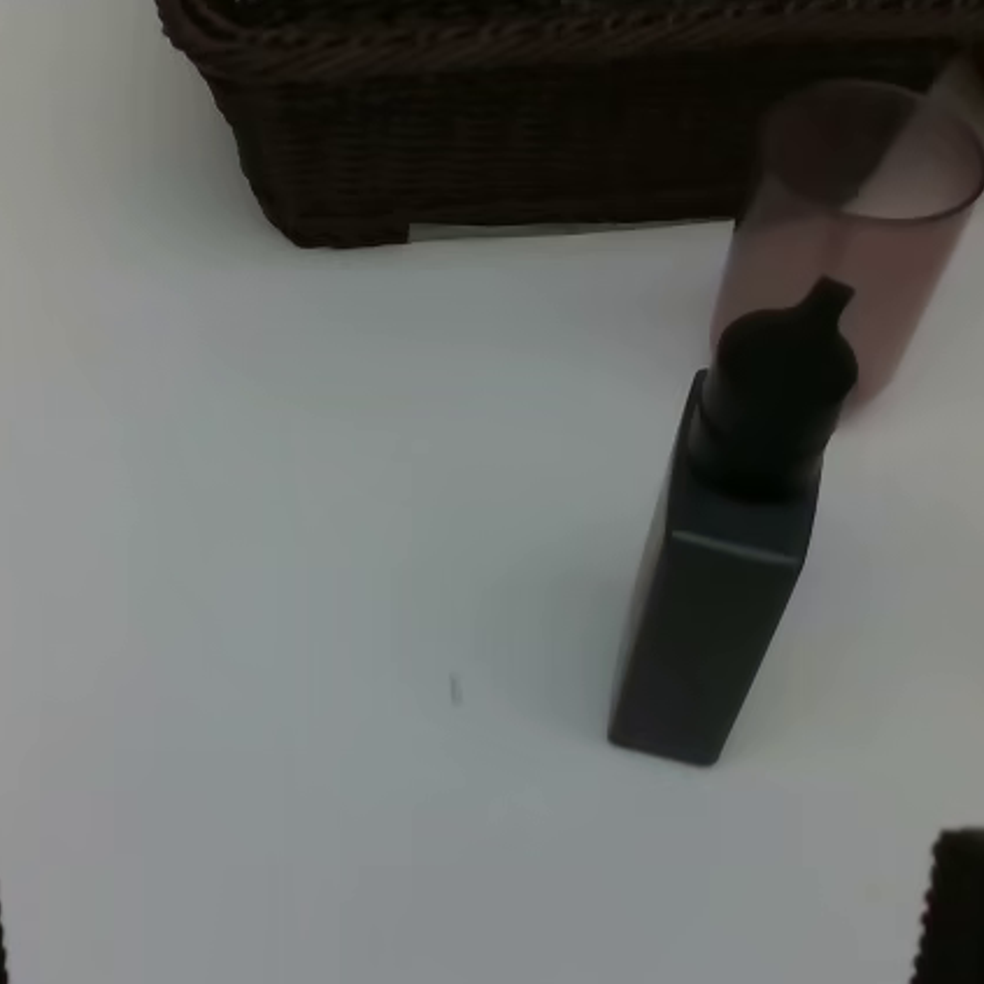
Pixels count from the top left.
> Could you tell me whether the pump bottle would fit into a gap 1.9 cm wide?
no
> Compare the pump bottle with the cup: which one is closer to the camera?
the pump bottle
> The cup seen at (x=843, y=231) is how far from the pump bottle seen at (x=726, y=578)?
about 14.6 cm
